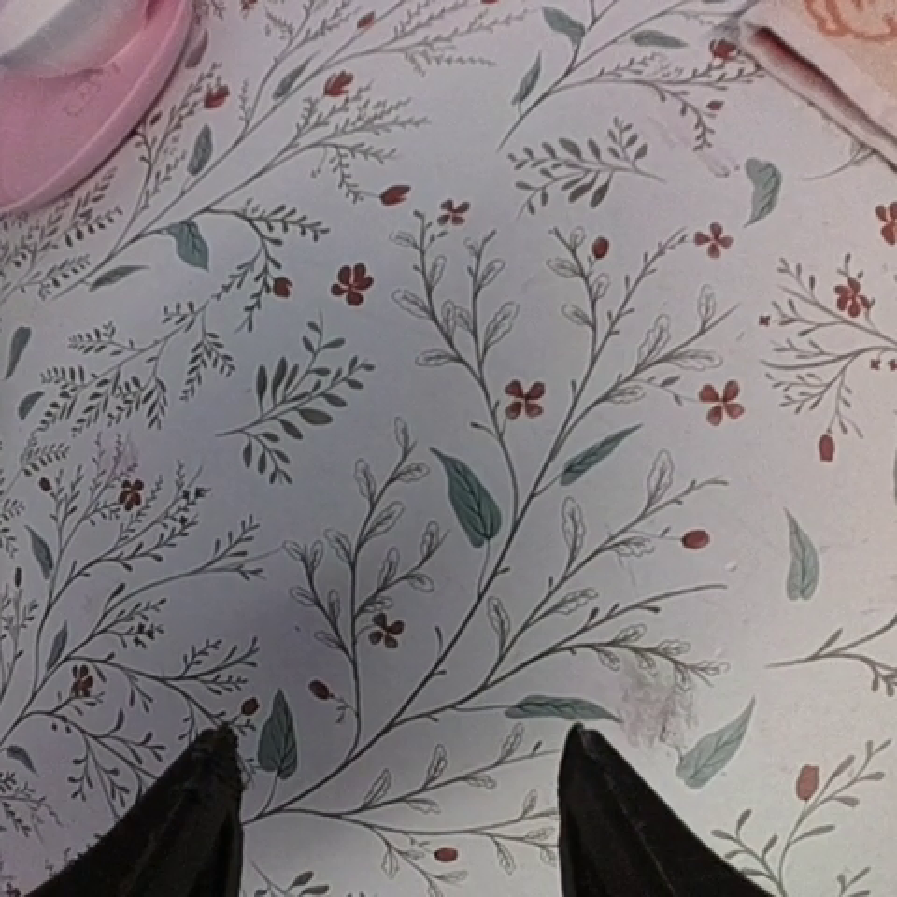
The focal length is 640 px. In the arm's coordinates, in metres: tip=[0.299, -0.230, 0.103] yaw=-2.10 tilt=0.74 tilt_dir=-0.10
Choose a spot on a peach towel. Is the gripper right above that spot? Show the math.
Peach towel: pixel (892, 101)
Going straight down, the gripper lands at: (515, 674)
Gap right in the picture ≈ 0.154 m
Gap up in the picture ≈ 0.180 m
Picture right, in the arm's axes = (cos(yaw), sin(yaw)) = (cos(-2.10), sin(-2.10)) = (-0.505, -0.863)
Picture up, in the arm's axes = (-sin(yaw), cos(yaw)) = (0.863, -0.505)
Move = gap right * picture right + gap up * picture up = 0.154 * (-0.505, -0.863) + 0.180 * (0.863, -0.505) = (0.078, -0.224) m
Goal = tip + move = (0.299, -0.230) + (0.078, -0.224) = (0.377, -0.454) m
Length of the move = sqrt(0.078^2 + (-0.224)^2) = 0.237 m
Lined up (within 0.02 m)? 0.237 >= 0.02, so no
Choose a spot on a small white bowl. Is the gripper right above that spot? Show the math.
Small white bowl: pixel (43, 38)
Going straight down, the gripper lands at: (515, 674)
Gap right in the picture ≈ -0.221 m
Gap up in the picture ≈ 0.303 m
Picture right, in the arm's axes = (cos(yaw), sin(yaw)) = (cos(-2.10), sin(-2.10)) = (-0.505, -0.863)
Picture up, in the arm's axes = (-sin(yaw), cos(yaw)) = (0.863, -0.505)
Move = gap right * picture right + gap up * picture up = -0.221 * (-0.505, -0.863) + 0.303 * (0.863, -0.505) = (0.373, 0.038) m
Goal = tip + move = (0.299, -0.230) + (0.373, 0.038) = (0.672, -0.192) m
Length of the move = sqrt(0.373^2 + 0.038^2) = 0.375 m
Lined up (within 0.02 m)? 0.375 >= 0.02, so no
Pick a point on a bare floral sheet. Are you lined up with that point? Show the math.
Bare floral sheet: pixel (484, 382)
Going straight down, the gripper lands at: (515, 674)
Gap right in the picture ≈ -0.008 m
Gap up in the picture ≈ 0.093 m
Picture right, in the arm's axes = (cos(yaw), sin(yaw)) = (cos(-2.10), sin(-2.10)) = (-0.505, -0.863)
Picture up, in the arm's axes = (-sin(yaw), cos(yaw)) = (0.863, -0.505)
Move = gap right * picture right + gap up * picture up = -0.008 * (-0.505, -0.863) + 0.093 * (0.863, -0.505) = (0.084, -0.040) m
Goal = tip + move = (0.299, -0.230) + (0.084, -0.040) = (0.383, -0.270) m
Length of the move = sqrt(0.084^2 + (-0.040)^2) = 0.093 m
Lined up (within 0.02 m)? 0.093 >= 0.02, so no
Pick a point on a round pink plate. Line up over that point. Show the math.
Round pink plate: pixel (43, 131)
Going straight down, the gripper lands at: (515, 674)
Gap right in the picture ≈ -0.285 m
Gap up in the picture ≈ 0.300 m
Picture right, in the arm's axes = (cos(yaw), sin(yaw)) = (cos(-2.10), sin(-2.10)) = (-0.505, -0.863)
Picture up, in the arm's axes = (-sin(yaw), cos(yaw)) = (0.863, -0.505)
Move = gap right * picture right + gap up * picture up = -0.285 * (-0.505, -0.863) + 0.300 * (0.863, -0.505) = (0.403, 0.094) m
Goal = tip + move = (0.299, -0.230) + (0.403, 0.094) = (0.702, -0.136) m
Length of the move = sqrt(0.403^2 + 0.094^2) = 0.414 m
Lined up already (within 0.02 m)? 0.414 >= 0.02, so no
